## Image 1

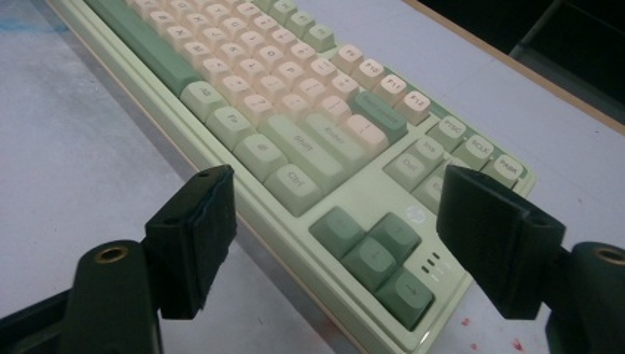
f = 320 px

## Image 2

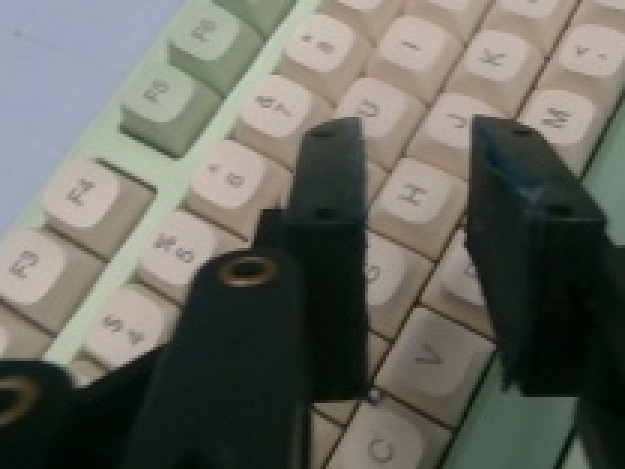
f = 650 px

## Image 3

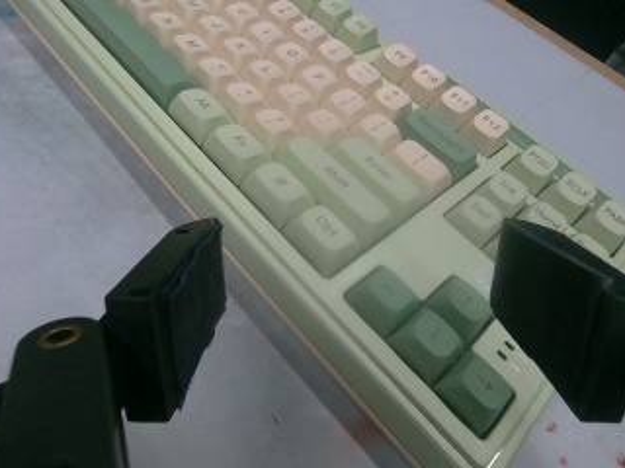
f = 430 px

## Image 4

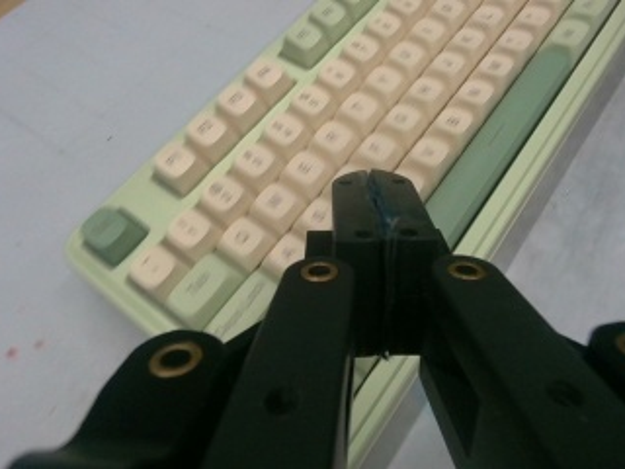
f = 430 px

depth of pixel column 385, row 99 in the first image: 20 centimeters.
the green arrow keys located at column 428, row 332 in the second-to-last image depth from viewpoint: 13 centimeters.
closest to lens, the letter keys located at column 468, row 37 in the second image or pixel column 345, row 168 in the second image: Pixel column 345, row 168 in the second image.
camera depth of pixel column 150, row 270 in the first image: 7 centimeters.
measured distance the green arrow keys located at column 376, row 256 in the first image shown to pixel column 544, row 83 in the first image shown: 43 centimeters.
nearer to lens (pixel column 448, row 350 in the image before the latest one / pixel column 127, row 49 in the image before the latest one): Pixel column 448, row 350 in the image before the latest one.
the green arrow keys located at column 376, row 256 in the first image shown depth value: 13 centimeters.
